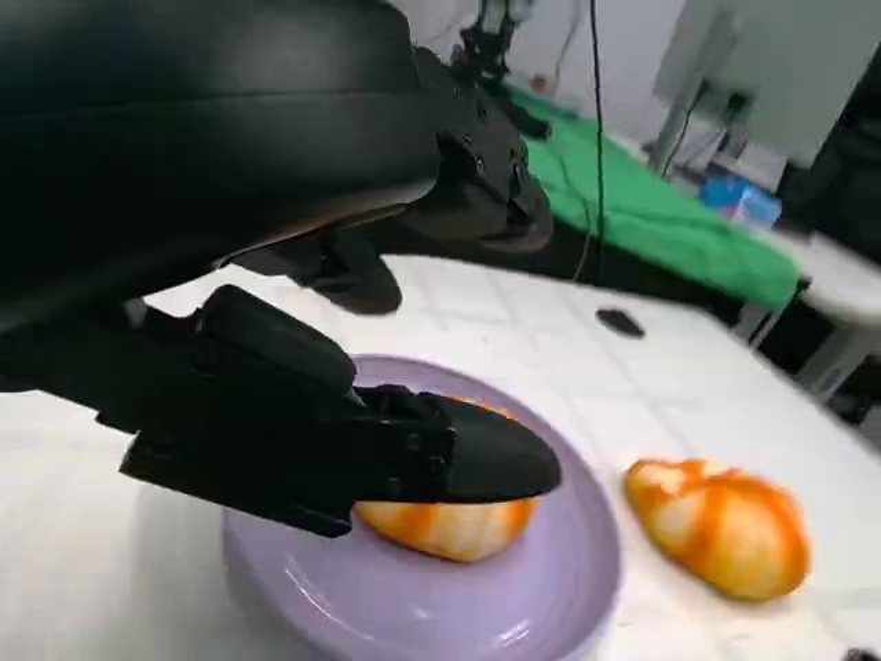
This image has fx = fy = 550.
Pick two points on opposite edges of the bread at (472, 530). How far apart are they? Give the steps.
Actual size ≈ 7.3 cm
Edge pixels: (376, 533), (526, 529)
Apparent size = √((526 − 376)² + (533 − 529)²) = 150 px
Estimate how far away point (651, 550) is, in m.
0.31
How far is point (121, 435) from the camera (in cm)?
26.4
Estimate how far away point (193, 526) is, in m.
0.23
